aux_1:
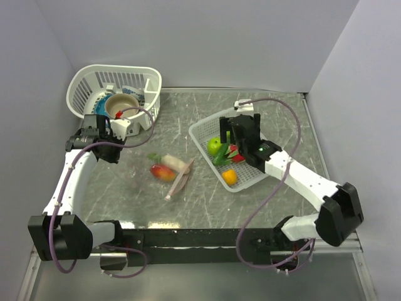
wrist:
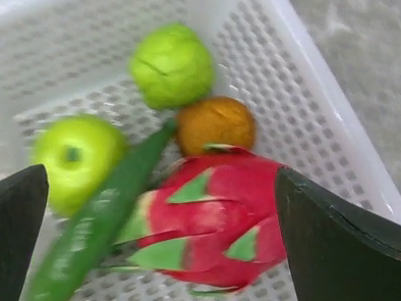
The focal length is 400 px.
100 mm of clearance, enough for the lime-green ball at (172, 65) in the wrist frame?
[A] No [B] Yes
B

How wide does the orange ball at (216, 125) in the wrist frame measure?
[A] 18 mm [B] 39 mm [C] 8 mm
B

